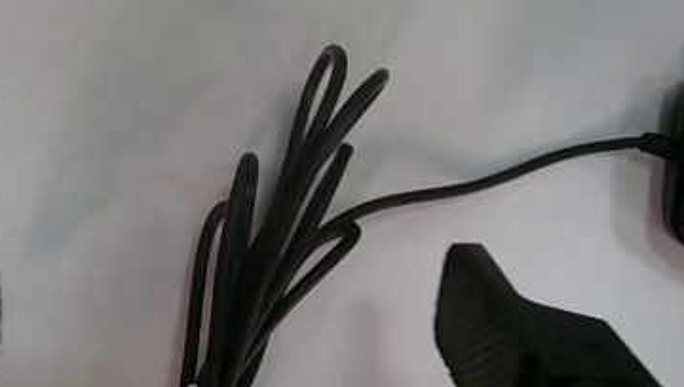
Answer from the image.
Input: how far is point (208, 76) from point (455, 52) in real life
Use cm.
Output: 6.3 centimetres
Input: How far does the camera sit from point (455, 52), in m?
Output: 0.215 metres
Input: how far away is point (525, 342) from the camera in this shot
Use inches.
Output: 5.2 inches
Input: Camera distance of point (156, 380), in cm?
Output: 17.6 centimetres
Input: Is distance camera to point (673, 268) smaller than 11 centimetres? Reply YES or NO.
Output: NO
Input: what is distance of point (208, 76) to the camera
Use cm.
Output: 19.0 centimetres
